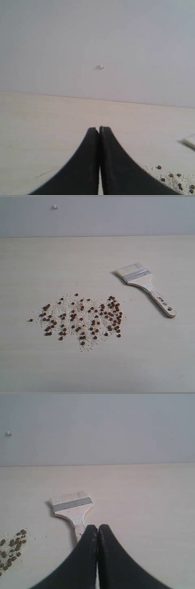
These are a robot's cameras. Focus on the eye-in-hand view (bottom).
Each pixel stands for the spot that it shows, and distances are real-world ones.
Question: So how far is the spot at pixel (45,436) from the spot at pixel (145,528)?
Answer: approx 18.1 inches

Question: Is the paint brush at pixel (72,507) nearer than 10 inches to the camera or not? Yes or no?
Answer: no

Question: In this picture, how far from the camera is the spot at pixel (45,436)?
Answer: It's roughly 26.4 inches from the lens.

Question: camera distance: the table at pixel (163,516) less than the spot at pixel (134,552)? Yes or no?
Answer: no

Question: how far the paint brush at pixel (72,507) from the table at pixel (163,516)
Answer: Around 8.2 inches, point to point.

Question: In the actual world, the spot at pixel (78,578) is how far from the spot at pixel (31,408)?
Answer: approx 26.0 inches

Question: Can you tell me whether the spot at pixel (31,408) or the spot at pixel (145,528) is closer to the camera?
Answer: I'd say the spot at pixel (145,528).

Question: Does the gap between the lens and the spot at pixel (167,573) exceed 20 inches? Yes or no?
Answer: no

